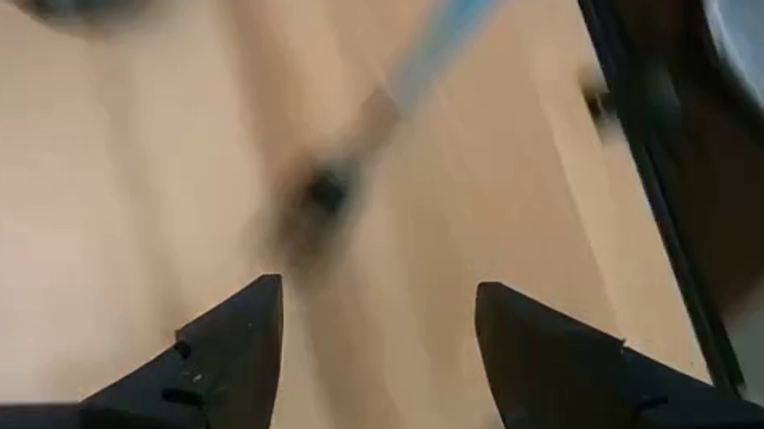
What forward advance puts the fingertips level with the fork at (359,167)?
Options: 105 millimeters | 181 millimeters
105 millimeters
